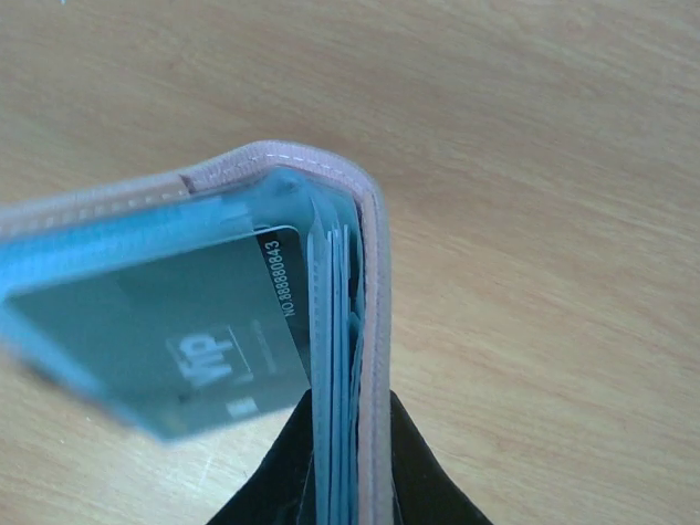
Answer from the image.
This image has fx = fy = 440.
<question>what depth is the spot at (52,80) at</question>
<answer>34.4 centimetres</answer>
<question>In this picture, how far from the camera is the spot at (670,23)?</question>
<answer>34.6 centimetres</answer>
<question>what is distance of the spot at (514,378) to the camera</question>
<answer>32.1 centimetres</answer>
<question>How far do you reckon the spot at (670,23) is from the spot at (544,43)?</question>
<answer>10.3 centimetres</answer>
